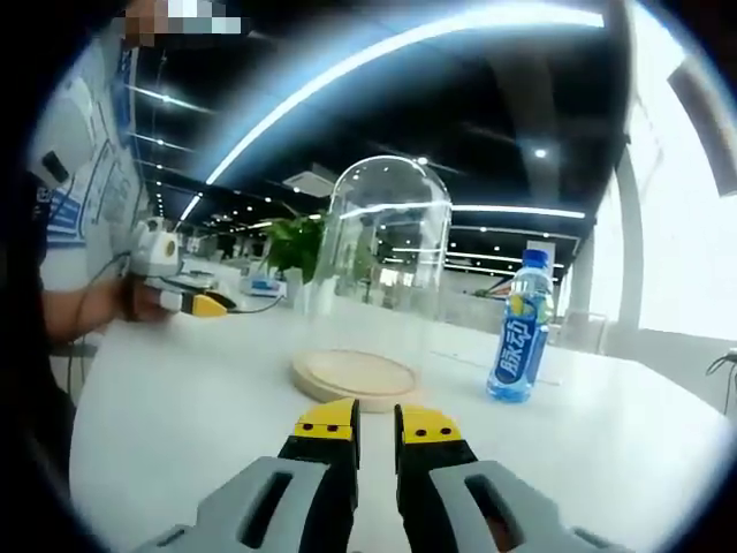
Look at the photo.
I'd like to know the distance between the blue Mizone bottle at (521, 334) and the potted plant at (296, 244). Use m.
0.595m
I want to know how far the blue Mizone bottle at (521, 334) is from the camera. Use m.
Maybe 0.268m.
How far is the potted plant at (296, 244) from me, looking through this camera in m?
Close to 0.659m.
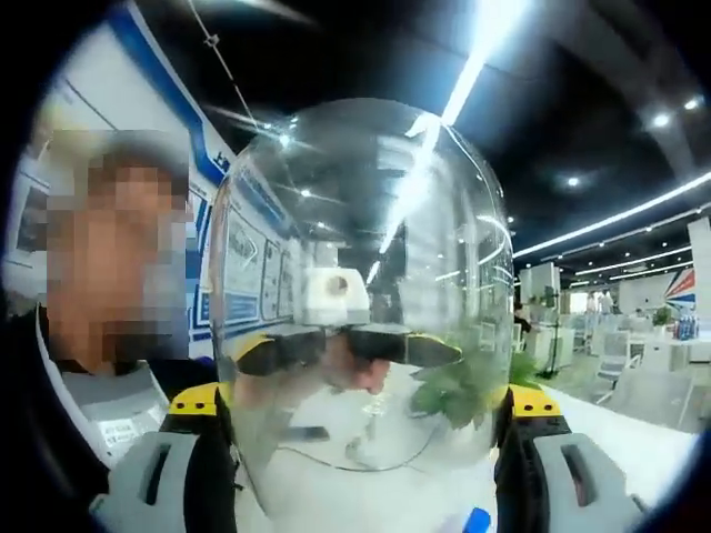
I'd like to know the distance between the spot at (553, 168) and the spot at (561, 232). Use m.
1.692m
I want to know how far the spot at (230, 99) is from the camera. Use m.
Maybe 1.511m.
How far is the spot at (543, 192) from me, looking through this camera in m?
Close to 2.378m.
